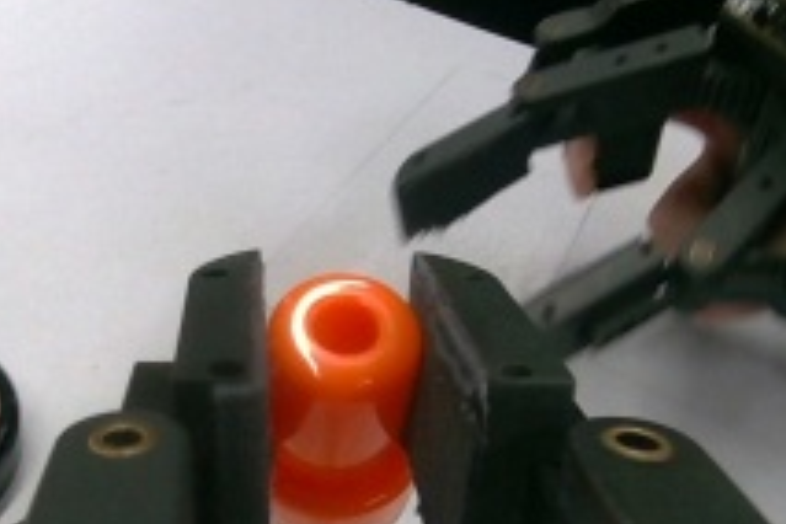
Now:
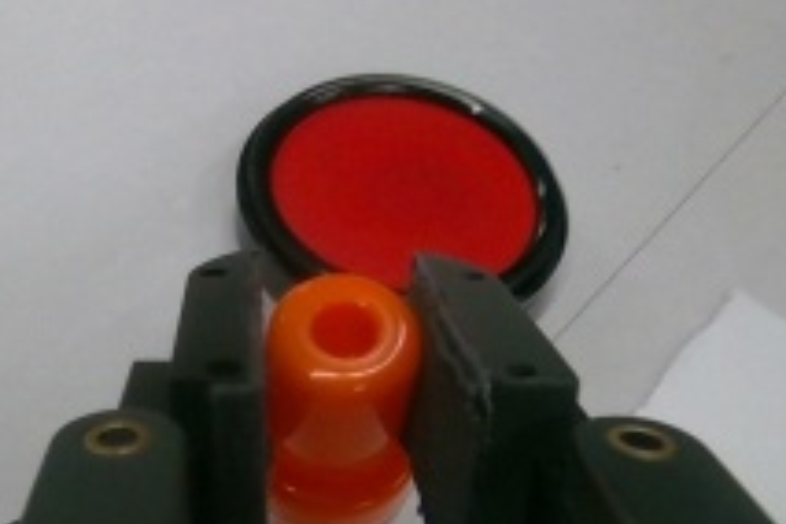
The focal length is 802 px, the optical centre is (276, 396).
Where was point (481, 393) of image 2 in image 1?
on the gripper
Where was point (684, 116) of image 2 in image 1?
[160, 317]
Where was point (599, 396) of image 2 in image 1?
out of view
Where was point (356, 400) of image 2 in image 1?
moved
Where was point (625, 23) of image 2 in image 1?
[122, 246]
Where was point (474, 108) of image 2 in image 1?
out of view
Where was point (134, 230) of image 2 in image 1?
out of view
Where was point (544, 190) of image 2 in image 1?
out of view
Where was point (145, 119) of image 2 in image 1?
out of view
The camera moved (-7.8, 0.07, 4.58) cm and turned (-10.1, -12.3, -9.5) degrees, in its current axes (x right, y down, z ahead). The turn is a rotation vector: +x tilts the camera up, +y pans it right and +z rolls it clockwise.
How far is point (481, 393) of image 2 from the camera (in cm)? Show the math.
Match in image 1: it moves with the camera, so can't triangulate
Estimated depth ≈ 8.2 cm
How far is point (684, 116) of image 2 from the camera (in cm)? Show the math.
Match in image 1: (160, 317)
Lens distortion: small
Without the rotation = (160, 317) rotated by (10.1, 12.3, 9.5) degrees = (359, 167)
Parallax in x = 359 − 684 = -325 px
Pixels from centre = 359 − 276 = 83 px
Depth = (focal length × move right − pixels from centre × move ahead) ÷ parallax = (802 × (-7.8) − 83 × 4.58) ÷ (-325) = (-6255.6 − 380.14) ÷ (-325) = -6635.74 ÷ (-325) = 20.4 cm
